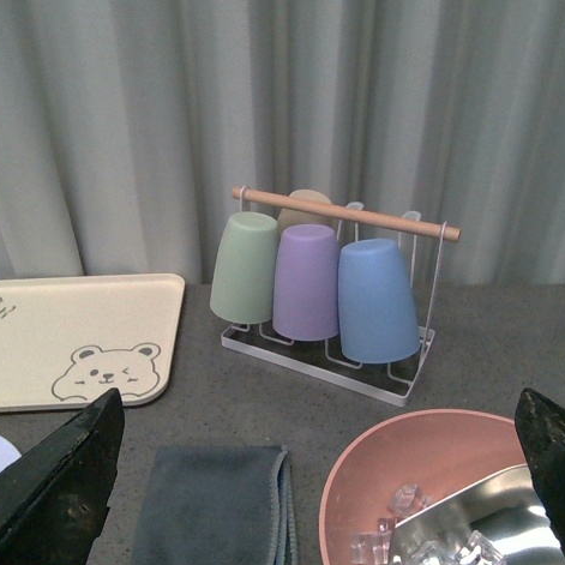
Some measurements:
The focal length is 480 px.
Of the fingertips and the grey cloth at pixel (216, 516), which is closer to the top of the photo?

the fingertips

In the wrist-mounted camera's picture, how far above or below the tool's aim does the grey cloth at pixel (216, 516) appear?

down: 27.8 cm

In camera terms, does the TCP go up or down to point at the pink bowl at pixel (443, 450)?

down

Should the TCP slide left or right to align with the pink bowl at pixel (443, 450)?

right

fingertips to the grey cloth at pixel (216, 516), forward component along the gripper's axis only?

16.6 cm

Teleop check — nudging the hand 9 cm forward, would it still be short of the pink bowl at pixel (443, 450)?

yep

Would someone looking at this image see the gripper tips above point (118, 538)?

yep

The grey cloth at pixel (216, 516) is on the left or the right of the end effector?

left

